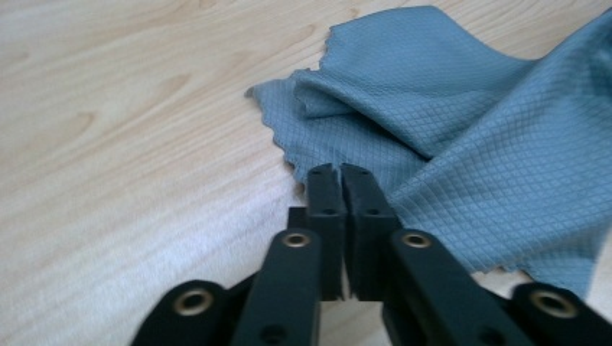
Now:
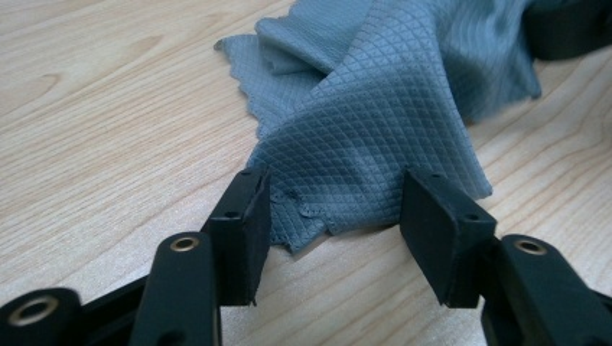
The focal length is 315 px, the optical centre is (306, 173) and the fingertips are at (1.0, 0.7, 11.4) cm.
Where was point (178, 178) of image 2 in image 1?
[216, 226]
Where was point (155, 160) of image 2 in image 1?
[192, 208]
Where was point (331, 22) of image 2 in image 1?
[364, 73]
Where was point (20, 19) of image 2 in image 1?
[50, 51]
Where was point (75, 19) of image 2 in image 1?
[104, 53]
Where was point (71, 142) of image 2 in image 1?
[110, 186]
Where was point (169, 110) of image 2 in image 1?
[202, 155]
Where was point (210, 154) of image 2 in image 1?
[244, 203]
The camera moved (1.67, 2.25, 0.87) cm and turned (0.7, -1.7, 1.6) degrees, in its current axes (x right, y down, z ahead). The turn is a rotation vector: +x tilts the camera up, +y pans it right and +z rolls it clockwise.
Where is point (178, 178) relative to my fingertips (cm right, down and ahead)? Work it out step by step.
In image 1: (216, 226)
Lens distortion: small
With the camera's turn undone = (216, 226) rotated by (-0.7, 1.7, -1.6) degrees = (227, 232)
Disparity in y = 232 - 178 = 54 px
Pixels from centre = 232 - 173 = 59 px
Depth = (focal length × move down - pixels from centre × move ahead) / disparity = (315 × 2.25 - 59 × 0.87) / 54 = (708.75 - 51.33) / 54 = 657.42 / 54 = 12.2 cm
Right of the camera = (x - centre x) × depth / focal length = (178 - 306) × 12.2 / 315 = -5.0 cm
Down from the camera = (y - centre y) × depth / focal length = (178 - 173) × 12.2 / 315 = 0.2 cm
From the fingertips = (right, down, depth) - fingertips = (-5.0, 0.2, 12.2) - (1.0, 0.7, 11.4) = (-6.0, -0.5, 0.8) cm
Between the fingers? no
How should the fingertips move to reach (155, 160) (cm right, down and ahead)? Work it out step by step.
In image 1: (192, 208)
Lens distortion: small
With the camera's turn undone = (192, 208) rotated by (-0.7, 1.7, -1.6) degrees = (203, 215)
Disparity in y = 215 - 160 = 55 px
Pixels from centre = 215 - 173 = 42 px
Depth = (focal length × move down - pixels from centre × move ahead) / disparity = (315 × 2.25 - 42 × 0.87) / 55 = (708.75 - 36.54) / 55 = 672.21 / 55 = 12.2 cm
Right of the camera = (x - centre x) × depth / focal length = (155 - 306) × 12.2 / 315 = -5.8 cm
Down from the camera = (y - centre y) × depth / focal length = (160 - 173) × 12.2 / 315 = -0.5 cm
From the fingertips = (right, down, depth) - fingertips = (-5.8, -0.5, 12.2) - (1.0, 0.7, 11.4) = (-6.8, -1.2, 0.8) cm
Between the fingers? no
